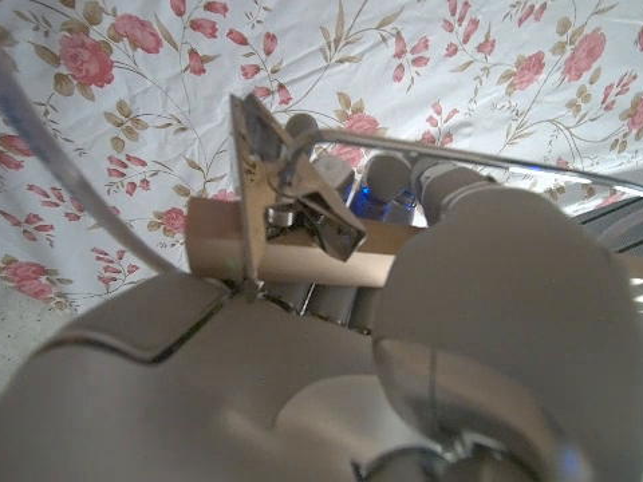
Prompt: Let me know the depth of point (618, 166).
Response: Approximately 0.601 m.

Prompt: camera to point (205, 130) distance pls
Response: Approximately 0.420 m.

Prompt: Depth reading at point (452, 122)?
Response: Approximately 0.475 m.

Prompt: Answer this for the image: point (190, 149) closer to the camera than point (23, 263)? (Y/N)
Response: Y.

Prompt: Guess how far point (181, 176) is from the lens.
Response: Approximately 0.457 m.

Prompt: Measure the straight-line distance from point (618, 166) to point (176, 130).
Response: Approximately 0.840 m.

